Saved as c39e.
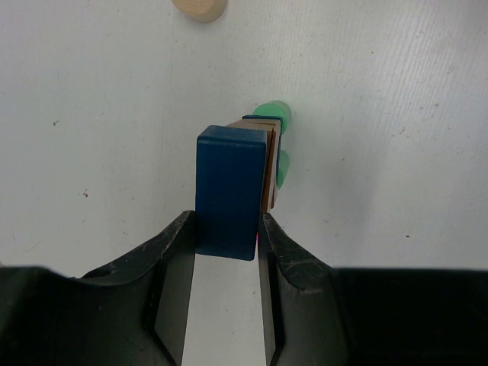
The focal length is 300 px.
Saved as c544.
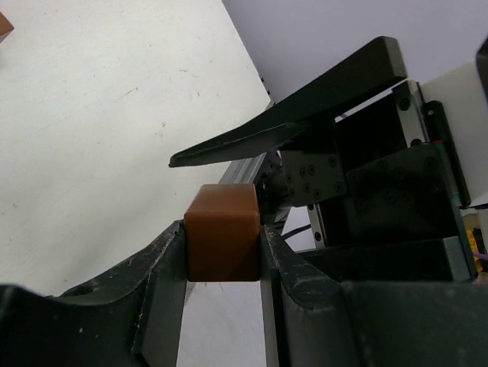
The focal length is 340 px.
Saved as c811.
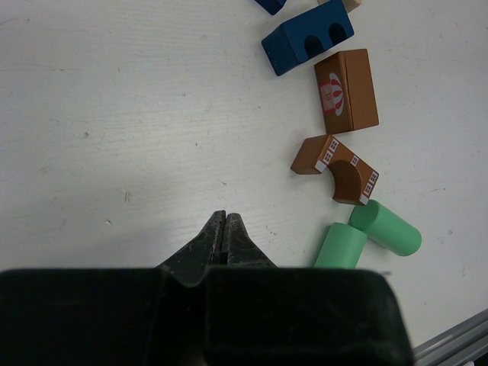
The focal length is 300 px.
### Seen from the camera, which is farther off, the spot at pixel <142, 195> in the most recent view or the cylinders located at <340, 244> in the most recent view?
The cylinders located at <340, 244> in the most recent view.

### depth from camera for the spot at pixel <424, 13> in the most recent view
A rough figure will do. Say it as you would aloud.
Two hundred ninety-six millimetres.

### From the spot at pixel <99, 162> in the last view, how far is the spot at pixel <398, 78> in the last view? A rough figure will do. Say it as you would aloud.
Two hundred seventy-three millimetres.

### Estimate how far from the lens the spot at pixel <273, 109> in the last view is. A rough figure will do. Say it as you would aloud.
Two hundred thirty-two millimetres.

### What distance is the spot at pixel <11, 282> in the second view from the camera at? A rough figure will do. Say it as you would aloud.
Two hundred eighteen millimetres.

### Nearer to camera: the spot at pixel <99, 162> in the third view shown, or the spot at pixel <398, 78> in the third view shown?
The spot at pixel <99, 162> in the third view shown.

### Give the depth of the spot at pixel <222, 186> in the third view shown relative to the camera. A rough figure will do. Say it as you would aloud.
Two hundred eighteen millimetres.

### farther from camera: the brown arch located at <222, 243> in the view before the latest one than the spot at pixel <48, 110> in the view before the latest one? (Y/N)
N.

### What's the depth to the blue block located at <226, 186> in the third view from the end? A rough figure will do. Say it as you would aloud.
One hundred thirty-four millimetres.

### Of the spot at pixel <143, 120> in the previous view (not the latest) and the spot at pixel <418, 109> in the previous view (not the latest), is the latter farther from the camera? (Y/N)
N.

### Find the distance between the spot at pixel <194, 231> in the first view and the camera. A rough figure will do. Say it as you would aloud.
One hundred thirty-nine millimetres.

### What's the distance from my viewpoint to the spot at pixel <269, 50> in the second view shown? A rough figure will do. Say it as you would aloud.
Seven hundred nine millimetres.

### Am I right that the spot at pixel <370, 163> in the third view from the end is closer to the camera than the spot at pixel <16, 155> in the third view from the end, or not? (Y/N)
Y.

